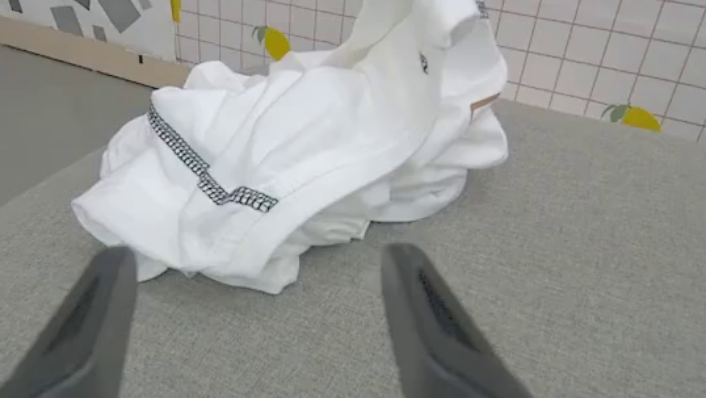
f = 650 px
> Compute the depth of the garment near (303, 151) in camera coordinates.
I'd say 292 mm.
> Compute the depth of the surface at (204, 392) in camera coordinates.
I'd say 260 mm.
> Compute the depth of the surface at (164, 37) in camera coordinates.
I'd say 1284 mm.
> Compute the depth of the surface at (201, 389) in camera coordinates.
I'd say 261 mm.
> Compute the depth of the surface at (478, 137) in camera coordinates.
I'd say 362 mm.
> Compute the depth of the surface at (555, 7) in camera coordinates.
I'd say 982 mm.
